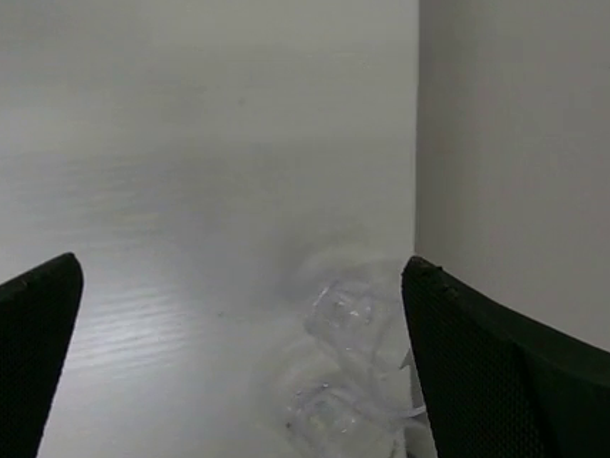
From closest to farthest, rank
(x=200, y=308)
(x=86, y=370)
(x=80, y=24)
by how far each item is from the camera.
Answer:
(x=80, y=24), (x=86, y=370), (x=200, y=308)

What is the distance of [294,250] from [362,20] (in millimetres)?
136

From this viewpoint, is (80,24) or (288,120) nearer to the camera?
(80,24)

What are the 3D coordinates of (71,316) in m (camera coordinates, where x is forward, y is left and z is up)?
(0.140, 0.059, -0.022)

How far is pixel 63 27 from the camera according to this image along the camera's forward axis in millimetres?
229

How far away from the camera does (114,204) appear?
25.8 centimetres

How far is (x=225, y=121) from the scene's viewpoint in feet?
0.919

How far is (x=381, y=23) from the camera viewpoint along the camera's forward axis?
0.321 meters

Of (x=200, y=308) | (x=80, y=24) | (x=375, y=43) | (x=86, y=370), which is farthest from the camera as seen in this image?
(x=375, y=43)

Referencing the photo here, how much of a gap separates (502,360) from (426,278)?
4.1 centimetres

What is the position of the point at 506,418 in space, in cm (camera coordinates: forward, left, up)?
(9.0, -3.1, -2.9)

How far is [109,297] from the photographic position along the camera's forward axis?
266 mm

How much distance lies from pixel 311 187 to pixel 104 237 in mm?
117

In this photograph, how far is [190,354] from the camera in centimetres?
29.6

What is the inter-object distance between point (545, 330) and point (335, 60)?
9.39 inches

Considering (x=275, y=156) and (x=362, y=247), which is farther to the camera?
(x=362, y=247)

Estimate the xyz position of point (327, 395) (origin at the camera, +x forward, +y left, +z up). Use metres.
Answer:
(0.354, -0.013, -0.103)

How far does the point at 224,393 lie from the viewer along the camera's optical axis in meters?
0.313

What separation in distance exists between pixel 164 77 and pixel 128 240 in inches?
3.14

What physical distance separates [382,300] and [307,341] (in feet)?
0.193

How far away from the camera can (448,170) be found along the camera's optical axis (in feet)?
1.219

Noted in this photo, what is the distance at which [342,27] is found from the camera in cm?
30.7

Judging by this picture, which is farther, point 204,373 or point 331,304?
point 331,304
